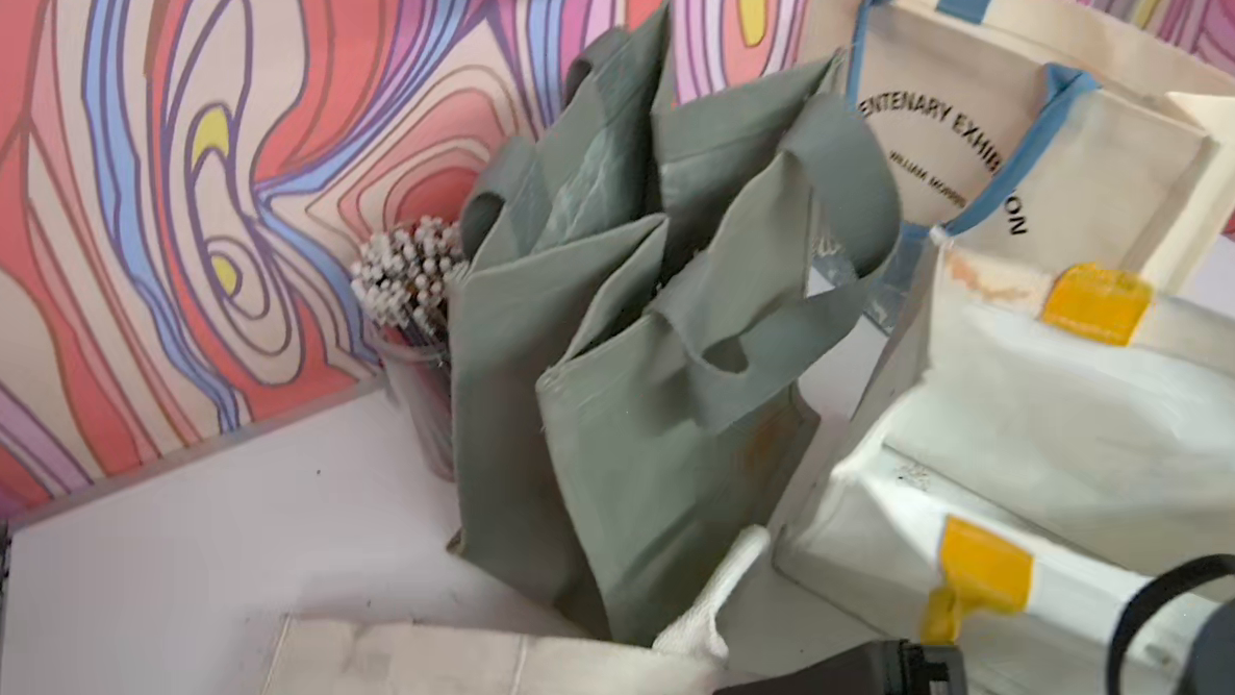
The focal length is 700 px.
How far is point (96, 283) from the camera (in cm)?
50.9
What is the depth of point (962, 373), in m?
0.348
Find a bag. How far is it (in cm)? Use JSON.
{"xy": [640, 331], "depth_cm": 28.3}
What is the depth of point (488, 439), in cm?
36.6
